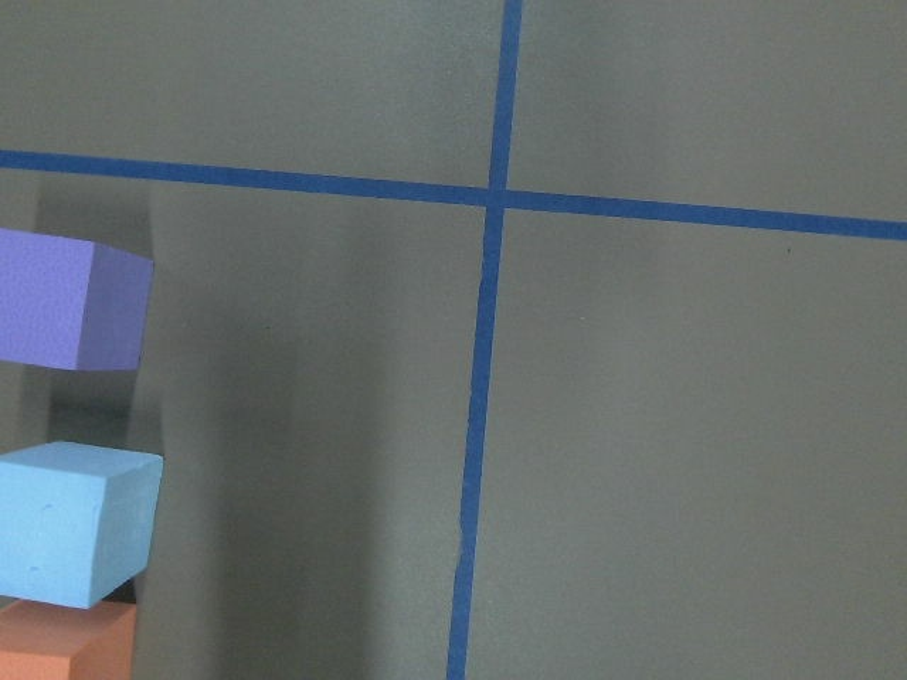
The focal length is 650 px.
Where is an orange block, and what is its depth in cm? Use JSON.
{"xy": [48, 641], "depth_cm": 30.6}
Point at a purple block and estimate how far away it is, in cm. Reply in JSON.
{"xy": [74, 296], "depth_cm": 30.0}
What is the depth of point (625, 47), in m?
0.36
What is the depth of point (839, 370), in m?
0.36
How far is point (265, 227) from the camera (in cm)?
36.0
